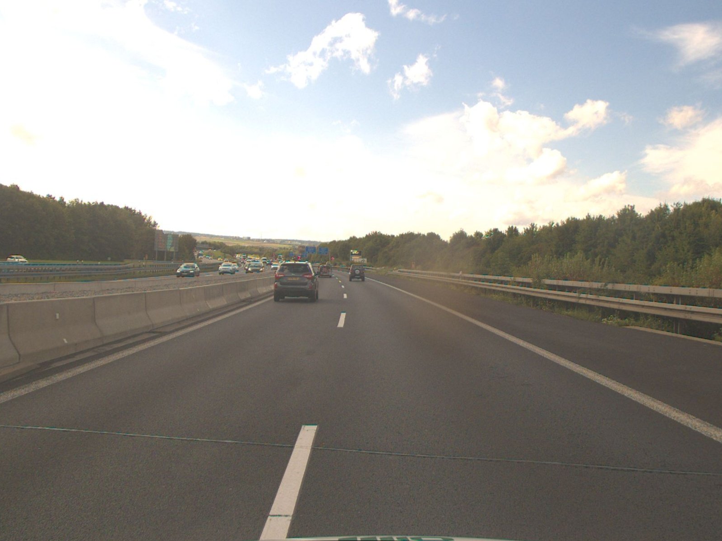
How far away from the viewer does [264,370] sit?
10754 mm

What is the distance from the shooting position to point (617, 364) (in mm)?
11864

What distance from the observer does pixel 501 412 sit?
787 centimetres

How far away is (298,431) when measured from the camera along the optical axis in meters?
6.91

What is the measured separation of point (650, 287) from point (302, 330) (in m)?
9.73

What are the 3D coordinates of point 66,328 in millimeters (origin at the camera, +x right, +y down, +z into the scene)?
(-5202, 978, 12849)

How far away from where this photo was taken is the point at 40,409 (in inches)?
313

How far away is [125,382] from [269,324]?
9.45 metres

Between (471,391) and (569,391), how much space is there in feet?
4.25

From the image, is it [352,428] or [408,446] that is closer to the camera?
[408,446]

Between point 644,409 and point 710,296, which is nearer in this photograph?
point 644,409

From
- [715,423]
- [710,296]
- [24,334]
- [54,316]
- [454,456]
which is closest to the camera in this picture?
[454,456]

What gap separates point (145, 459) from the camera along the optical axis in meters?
5.78

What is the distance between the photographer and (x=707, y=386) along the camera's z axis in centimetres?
970

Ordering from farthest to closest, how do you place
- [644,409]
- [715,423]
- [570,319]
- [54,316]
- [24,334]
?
[570,319] → [54,316] → [24,334] → [644,409] → [715,423]

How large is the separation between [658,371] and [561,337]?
199 inches

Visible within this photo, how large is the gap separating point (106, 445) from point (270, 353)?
22.0 feet

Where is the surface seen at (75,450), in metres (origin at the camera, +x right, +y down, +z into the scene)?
(-2.38, 1.43, 6.08)

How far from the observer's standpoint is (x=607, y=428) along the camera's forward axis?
23.3 ft

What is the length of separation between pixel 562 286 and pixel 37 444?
25.4 m

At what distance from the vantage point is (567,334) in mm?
16961

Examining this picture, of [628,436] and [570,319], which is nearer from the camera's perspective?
[628,436]

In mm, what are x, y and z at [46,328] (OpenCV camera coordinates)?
(-5207, 923, 12026)
